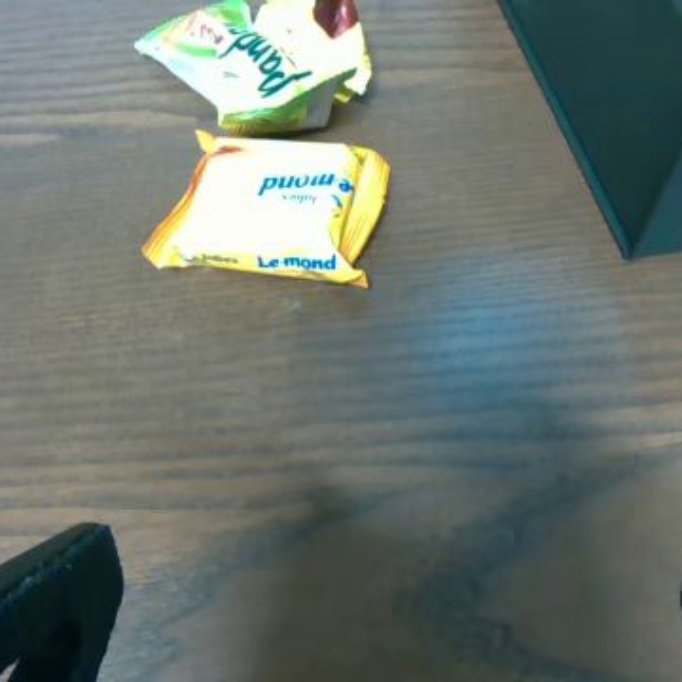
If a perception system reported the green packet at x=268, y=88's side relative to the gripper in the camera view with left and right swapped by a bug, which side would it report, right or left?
Right.
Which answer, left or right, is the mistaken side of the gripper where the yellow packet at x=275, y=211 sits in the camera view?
Right.
